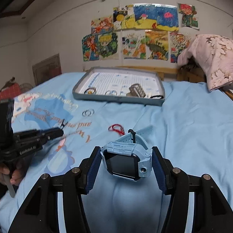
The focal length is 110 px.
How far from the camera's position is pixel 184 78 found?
0.97 metres

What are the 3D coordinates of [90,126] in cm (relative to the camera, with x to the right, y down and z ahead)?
(-6.6, 2.5, 27.9)

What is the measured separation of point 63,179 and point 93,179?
0.03m

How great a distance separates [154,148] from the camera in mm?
101

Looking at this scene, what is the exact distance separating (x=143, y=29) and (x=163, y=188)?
1.36 metres

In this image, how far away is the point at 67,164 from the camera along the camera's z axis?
0.529 ft

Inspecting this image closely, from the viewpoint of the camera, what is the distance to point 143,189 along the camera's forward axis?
0.13 m

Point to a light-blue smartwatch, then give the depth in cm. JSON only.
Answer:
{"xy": [126, 161], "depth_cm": 10.1}

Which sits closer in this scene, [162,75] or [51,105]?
[51,105]

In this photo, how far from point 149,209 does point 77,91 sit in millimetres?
449

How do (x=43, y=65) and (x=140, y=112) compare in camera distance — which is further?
(x=43, y=65)

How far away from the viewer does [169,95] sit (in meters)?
0.39

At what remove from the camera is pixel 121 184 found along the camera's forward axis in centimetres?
14.0

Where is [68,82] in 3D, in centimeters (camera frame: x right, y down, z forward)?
(-24.0, -16.8, 49.1)

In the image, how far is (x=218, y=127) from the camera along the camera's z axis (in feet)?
0.56

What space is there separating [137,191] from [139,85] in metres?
0.32

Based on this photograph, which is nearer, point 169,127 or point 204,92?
point 169,127

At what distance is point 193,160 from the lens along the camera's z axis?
0.14m
